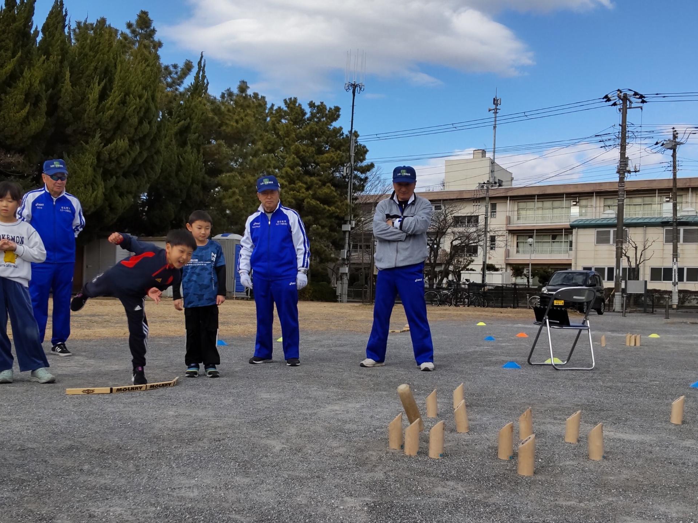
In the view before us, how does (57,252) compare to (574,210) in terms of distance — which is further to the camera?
(574,210)

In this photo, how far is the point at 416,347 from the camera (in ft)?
21.8

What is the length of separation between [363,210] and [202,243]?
118ft

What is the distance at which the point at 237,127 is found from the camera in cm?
3454

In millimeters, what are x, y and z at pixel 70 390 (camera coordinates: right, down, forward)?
(-1976, 918, 4731)

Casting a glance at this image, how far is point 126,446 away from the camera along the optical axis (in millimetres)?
3334

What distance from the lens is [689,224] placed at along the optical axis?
4258cm

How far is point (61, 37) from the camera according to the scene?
24.7m

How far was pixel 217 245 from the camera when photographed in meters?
6.14

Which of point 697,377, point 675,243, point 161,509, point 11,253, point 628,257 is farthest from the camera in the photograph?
point 628,257

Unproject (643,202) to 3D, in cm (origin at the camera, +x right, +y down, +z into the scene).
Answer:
(2076, -419, 4707)

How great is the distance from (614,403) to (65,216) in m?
5.66

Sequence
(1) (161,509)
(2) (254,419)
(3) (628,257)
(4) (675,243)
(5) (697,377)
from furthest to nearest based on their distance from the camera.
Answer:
1. (3) (628,257)
2. (4) (675,243)
3. (5) (697,377)
4. (2) (254,419)
5. (1) (161,509)

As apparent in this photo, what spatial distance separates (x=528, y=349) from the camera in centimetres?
910

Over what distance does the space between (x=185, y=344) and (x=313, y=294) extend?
81.4 feet

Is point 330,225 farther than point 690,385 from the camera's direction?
Yes

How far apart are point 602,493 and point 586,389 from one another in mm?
2946

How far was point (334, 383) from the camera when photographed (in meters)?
5.52

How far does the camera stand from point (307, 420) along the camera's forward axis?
13.2 feet

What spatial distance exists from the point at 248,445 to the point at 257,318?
131 inches

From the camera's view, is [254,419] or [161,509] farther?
[254,419]

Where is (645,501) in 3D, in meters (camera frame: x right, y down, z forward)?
(1.19, 0.97, 2.69)

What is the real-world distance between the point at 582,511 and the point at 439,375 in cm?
365
